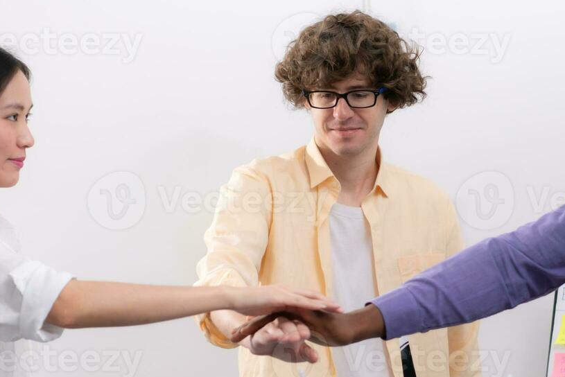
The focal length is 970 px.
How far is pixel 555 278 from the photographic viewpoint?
219 centimetres

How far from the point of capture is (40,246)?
11.7 feet

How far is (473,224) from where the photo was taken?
3.49 metres

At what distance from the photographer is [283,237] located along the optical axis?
2483mm

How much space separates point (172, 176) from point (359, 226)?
1.20 meters

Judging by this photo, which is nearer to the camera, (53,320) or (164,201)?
(53,320)

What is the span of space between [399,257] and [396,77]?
1.58 ft

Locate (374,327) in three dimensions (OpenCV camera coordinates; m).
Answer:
(0.20, 0.31, 2.11)

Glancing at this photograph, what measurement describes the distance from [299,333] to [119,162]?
1.67 m

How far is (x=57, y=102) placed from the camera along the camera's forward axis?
358 cm

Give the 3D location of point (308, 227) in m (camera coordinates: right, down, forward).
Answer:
(0.07, 0.10, 2.49)

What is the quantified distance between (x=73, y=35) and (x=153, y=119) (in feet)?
1.39

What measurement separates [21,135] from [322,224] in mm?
761

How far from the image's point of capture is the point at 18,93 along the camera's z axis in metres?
2.28

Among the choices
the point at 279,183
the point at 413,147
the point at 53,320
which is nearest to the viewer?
the point at 53,320

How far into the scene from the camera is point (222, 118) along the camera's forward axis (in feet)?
11.6

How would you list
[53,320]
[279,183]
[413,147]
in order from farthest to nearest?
[413,147]
[279,183]
[53,320]

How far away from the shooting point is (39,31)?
3595 millimetres

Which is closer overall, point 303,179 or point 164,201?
point 303,179

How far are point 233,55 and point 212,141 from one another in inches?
12.6

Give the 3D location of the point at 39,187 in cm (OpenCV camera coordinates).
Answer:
(-88, 0, 357)

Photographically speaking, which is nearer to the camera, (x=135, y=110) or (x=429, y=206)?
(x=429, y=206)

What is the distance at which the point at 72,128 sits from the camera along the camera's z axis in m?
3.57
